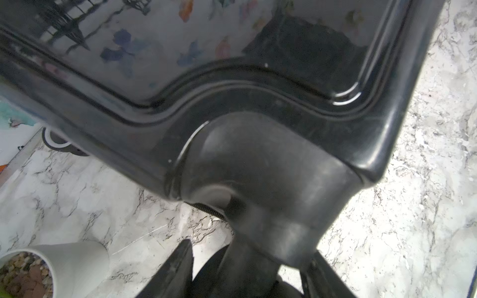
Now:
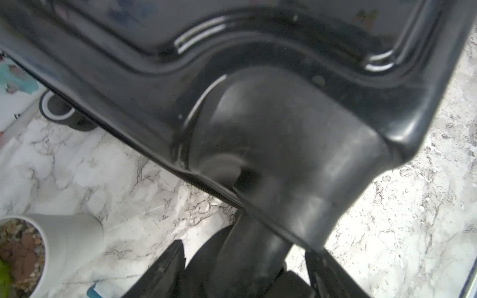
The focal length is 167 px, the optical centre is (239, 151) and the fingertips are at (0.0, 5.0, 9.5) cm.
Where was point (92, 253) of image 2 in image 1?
[98, 279]
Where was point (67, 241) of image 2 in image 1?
[73, 270]
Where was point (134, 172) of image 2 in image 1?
[136, 194]
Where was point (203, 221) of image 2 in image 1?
[206, 237]
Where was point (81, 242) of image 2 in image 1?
[87, 269]
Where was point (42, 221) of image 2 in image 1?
[48, 252]
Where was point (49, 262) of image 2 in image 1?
[56, 292]
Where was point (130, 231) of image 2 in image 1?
[135, 253]
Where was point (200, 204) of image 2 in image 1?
[202, 220]
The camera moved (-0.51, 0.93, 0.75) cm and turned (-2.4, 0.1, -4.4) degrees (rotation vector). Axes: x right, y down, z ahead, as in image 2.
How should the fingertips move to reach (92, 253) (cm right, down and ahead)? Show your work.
Match in image 1: (98, 279)
Lens distortion: small
Without the rotation = (98, 279) rotated by (2.4, -0.1, 4.4) degrees = (93, 258)
Disparity in y = 258 − 253 = 5 px, too small to triangulate
Depth ≈ 23.4 cm
Right of the camera ≈ -20.8 cm
Down from the camera ≈ 13.5 cm
Offset = (right, down, depth) − fingertips = (-20.8, 13.5, 23.4) − (0.0, 5.0, 9.5) = (-20.8, 8.5, 13.9) cm
Between the fingers? no
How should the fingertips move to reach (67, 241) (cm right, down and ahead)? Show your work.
Match in image 1: (73, 270)
Lens distortion: small
Without the rotation = (73, 270) rotated by (2.4, -0.1, 4.4) degrees = (69, 247)
Disparity in y = 247 − 241 = 6 px, too small to triangulate
Depth ≈ 19.1 cm
Right of the camera ≈ -19.8 cm
Down from the camera ≈ 9.7 cm
Offset = (right, down, depth) − fingertips = (-19.8, 9.7, 19.1) − (0.0, 5.0, 9.5) = (-19.8, 4.7, 9.6) cm
Between the fingers? no
